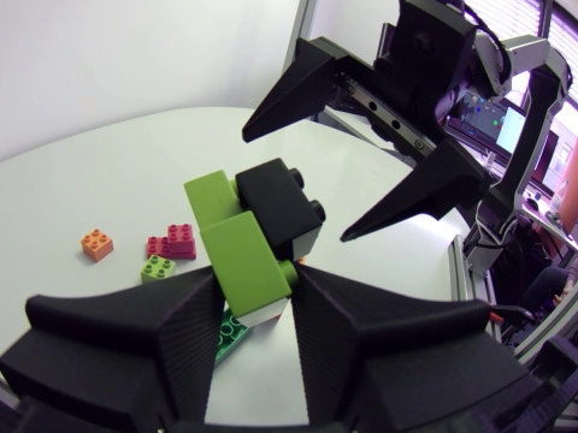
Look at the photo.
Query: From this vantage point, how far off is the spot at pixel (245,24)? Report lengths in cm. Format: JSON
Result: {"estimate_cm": 87.6}
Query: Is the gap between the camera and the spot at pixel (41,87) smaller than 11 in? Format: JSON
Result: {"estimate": false}
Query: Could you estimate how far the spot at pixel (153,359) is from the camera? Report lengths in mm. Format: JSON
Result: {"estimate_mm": 41}
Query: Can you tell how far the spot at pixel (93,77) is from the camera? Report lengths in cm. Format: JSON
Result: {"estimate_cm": 48.5}
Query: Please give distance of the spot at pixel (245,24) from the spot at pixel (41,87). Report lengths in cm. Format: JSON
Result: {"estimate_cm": 79.7}
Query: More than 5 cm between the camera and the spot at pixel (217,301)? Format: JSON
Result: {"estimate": true}
